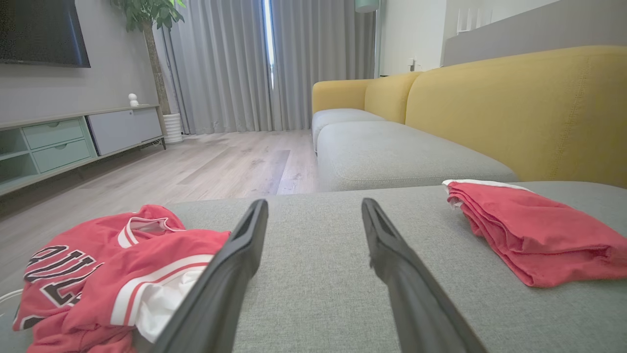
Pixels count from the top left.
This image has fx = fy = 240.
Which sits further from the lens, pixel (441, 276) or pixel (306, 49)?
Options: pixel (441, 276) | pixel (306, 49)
pixel (306, 49)
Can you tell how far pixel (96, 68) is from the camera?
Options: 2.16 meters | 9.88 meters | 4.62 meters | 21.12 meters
2.16 meters
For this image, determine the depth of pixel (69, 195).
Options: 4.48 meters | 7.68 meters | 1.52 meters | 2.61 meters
1.52 meters
